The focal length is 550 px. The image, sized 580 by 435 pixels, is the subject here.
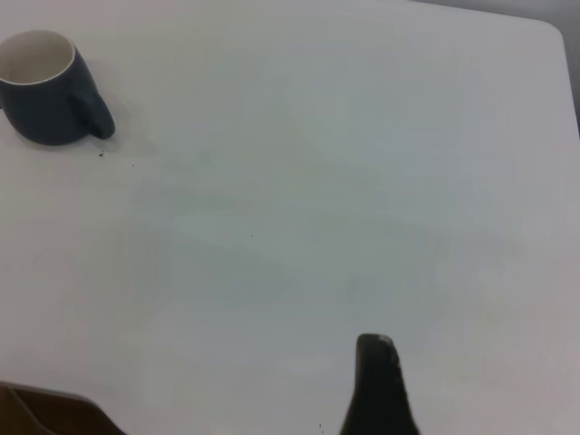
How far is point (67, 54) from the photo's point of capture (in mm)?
550

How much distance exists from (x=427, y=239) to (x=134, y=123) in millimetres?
335

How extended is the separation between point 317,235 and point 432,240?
0.114 m

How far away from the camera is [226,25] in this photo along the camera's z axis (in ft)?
2.280

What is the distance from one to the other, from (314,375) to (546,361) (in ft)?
0.671

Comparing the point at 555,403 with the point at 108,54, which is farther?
the point at 108,54

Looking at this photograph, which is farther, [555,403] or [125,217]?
[125,217]

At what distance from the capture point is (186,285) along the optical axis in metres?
0.509

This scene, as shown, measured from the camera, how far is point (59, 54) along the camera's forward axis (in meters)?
0.557

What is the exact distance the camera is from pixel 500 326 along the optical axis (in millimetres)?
502

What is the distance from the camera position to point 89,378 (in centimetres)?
46.1

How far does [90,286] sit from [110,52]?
307 millimetres

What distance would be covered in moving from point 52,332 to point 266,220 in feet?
0.715

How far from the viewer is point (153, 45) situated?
0.670 meters

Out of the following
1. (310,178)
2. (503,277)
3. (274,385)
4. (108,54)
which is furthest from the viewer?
(108,54)

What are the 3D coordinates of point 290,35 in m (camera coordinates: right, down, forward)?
(0.007, -0.233, 0.691)

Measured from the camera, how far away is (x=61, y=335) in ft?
1.569

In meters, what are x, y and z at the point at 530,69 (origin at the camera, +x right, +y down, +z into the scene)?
(0.299, -0.187, 0.679)

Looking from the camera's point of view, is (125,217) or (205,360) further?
(125,217)

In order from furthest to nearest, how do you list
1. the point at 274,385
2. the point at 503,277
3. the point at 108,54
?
the point at 108,54 > the point at 503,277 > the point at 274,385

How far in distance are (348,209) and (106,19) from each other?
39.5 cm

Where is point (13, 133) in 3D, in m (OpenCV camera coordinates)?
(-0.288, -0.094, 0.591)

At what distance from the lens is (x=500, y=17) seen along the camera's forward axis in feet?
2.386
